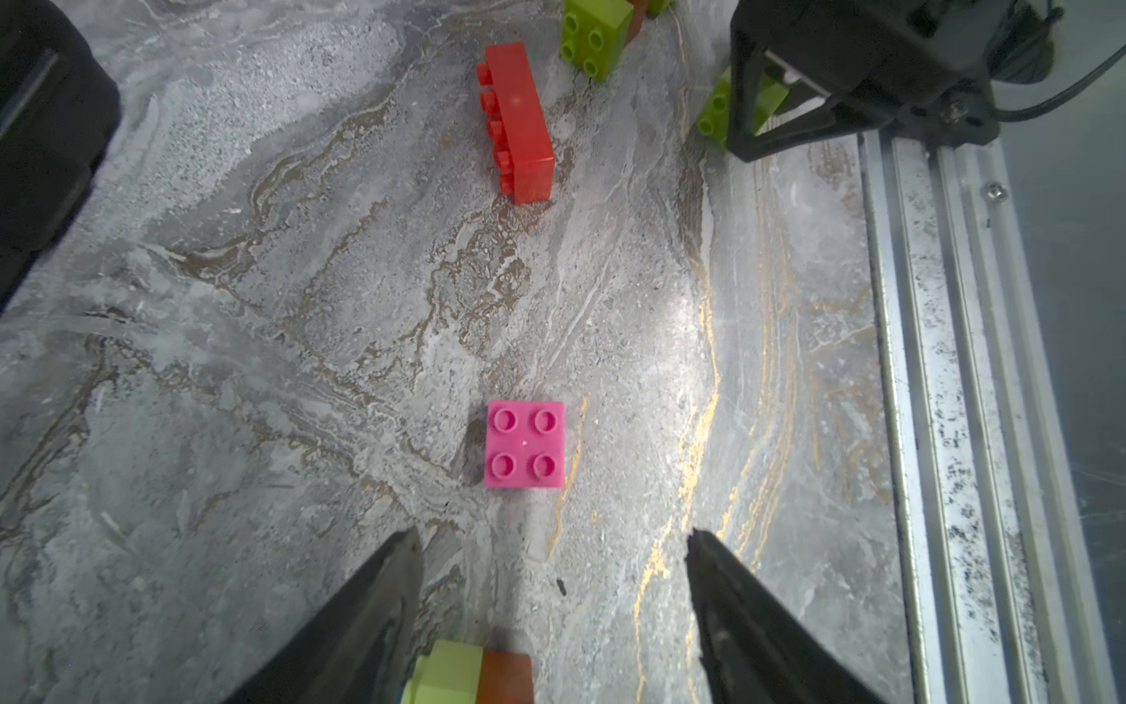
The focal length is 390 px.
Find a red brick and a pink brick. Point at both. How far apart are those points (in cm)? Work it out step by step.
Red brick: pixel (520, 115), depth ≈ 17.5 cm
Pink brick: pixel (526, 446), depth ≈ 15.4 cm
Difference in the image plane ≈ 13.2 cm
Depth difference = 17.5 − 15.4 = 2.1 cm
Total distance = √(difference in the image plane² + depth difference²) = √(13.2² + 2.1²) = 13.4 cm
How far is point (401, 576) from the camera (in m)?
0.084
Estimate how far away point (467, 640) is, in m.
0.155
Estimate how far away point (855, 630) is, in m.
0.171
